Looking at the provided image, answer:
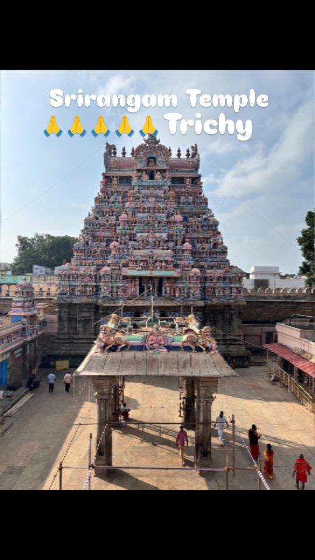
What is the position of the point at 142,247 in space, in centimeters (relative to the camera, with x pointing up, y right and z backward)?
(248, -118, -2583)

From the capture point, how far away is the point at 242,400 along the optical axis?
18156 millimetres

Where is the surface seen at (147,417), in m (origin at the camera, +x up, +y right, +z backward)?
(-6.33, -0.44, -15.49)

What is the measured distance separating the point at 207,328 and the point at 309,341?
9.85m

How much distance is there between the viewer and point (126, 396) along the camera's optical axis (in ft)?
61.4

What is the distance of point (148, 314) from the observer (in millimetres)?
24594

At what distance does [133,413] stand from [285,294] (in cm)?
2012

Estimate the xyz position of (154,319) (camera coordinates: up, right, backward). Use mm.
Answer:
(-1573, -126, -13289)

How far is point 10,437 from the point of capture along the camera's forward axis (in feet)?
43.9

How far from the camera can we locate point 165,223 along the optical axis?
26.9 meters

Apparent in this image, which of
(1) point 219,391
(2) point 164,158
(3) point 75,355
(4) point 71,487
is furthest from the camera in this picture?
(2) point 164,158

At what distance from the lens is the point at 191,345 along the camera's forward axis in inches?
429

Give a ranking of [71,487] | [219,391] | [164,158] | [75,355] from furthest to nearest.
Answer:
[164,158] → [75,355] → [219,391] → [71,487]

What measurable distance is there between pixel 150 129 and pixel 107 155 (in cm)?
2285

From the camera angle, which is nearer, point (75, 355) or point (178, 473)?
point (178, 473)

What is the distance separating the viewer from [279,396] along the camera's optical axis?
741 inches

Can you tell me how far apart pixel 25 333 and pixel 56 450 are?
1058 centimetres

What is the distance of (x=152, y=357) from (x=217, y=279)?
16959 millimetres

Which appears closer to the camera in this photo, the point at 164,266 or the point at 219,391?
the point at 219,391

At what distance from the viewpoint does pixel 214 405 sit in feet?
57.5

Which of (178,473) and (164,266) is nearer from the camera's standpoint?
(178,473)

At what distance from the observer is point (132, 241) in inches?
1048

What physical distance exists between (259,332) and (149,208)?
1402cm
